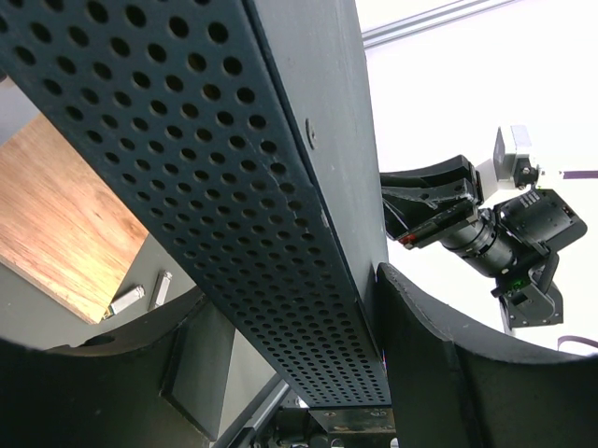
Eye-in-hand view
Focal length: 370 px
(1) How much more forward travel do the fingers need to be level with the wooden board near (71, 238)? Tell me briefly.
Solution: Estimated 13.4 centimetres.
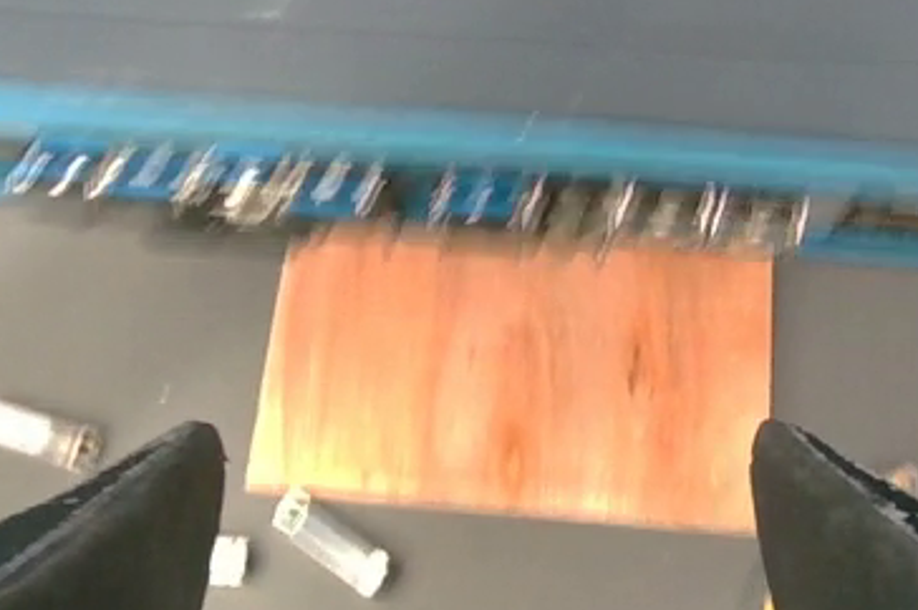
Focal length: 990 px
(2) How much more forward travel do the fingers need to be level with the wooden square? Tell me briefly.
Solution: Estimated 17.8 centimetres.
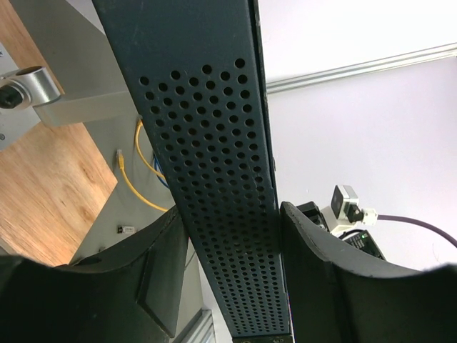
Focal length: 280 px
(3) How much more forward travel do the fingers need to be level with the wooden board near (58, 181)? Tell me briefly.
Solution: Estimated 15.8 centimetres.
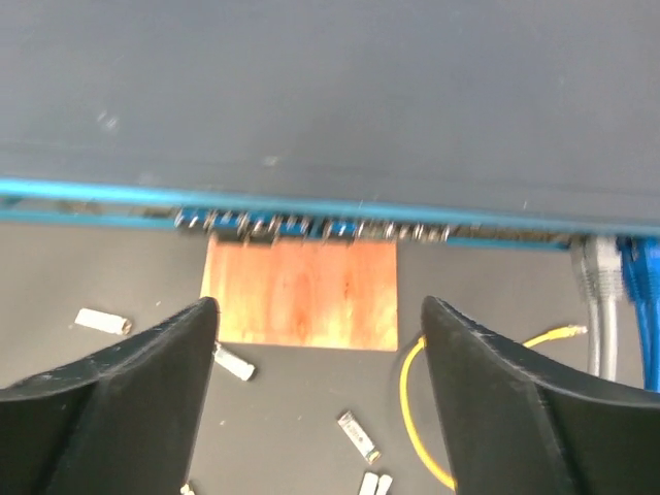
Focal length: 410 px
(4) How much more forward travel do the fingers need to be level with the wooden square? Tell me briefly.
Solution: Estimated 17.8 centimetres.
